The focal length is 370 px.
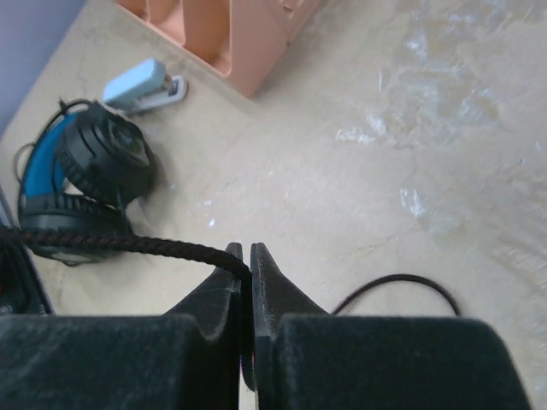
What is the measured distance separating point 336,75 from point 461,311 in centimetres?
21.7

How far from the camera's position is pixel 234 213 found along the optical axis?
0.351 metres

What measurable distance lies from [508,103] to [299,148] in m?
0.158

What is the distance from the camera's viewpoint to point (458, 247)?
25.8 cm

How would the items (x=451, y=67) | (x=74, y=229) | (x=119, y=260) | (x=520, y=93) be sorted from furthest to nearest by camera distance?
1. (x=119, y=260)
2. (x=74, y=229)
3. (x=451, y=67)
4. (x=520, y=93)

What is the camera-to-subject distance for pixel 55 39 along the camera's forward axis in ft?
2.097

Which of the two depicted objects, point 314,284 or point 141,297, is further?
point 141,297

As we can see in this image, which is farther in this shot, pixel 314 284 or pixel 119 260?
pixel 119 260

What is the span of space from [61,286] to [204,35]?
1.142ft

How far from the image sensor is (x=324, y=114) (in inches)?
13.12

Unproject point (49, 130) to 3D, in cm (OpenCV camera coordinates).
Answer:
(-28.5, -9.6, 45.6)

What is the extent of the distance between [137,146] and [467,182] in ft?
1.001

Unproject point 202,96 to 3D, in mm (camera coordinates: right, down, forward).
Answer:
(-80, -120, 411)

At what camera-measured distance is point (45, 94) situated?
0.586m

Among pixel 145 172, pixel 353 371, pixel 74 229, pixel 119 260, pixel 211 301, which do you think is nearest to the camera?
pixel 353 371

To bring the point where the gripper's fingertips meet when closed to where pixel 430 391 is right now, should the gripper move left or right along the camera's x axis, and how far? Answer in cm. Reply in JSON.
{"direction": "right", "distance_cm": 2.3}

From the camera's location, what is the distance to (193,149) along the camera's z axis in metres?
0.397

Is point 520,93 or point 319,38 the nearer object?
point 520,93

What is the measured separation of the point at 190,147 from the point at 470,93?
0.264 m

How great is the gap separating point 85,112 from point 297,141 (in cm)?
21.5

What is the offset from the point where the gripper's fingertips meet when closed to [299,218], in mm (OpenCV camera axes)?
(32, -6, 170)

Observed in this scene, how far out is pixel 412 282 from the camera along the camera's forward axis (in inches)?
10.48

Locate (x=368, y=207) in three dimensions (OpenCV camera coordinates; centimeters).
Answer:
(7.4, 0.2, 29.4)

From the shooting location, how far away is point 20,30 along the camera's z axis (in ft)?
1.965

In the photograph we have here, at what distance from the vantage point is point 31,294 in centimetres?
46.6

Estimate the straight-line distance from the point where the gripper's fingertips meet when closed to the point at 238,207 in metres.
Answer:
0.204

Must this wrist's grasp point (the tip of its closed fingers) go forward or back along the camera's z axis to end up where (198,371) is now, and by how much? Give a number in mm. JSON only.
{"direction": "back", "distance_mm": 110}
